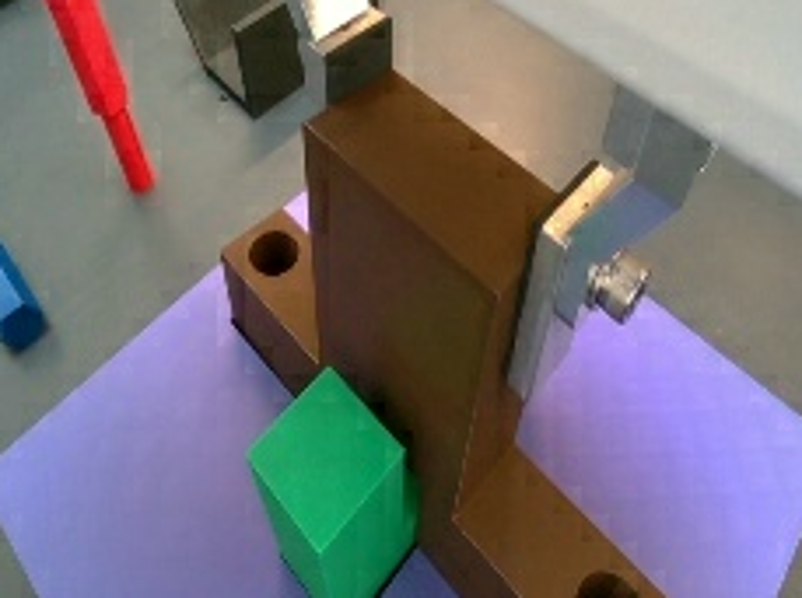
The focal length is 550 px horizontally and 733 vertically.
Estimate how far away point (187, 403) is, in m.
0.214
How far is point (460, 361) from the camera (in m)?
0.132
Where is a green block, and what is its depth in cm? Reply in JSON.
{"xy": [341, 501], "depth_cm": 13.7}
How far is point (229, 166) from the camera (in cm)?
35.5
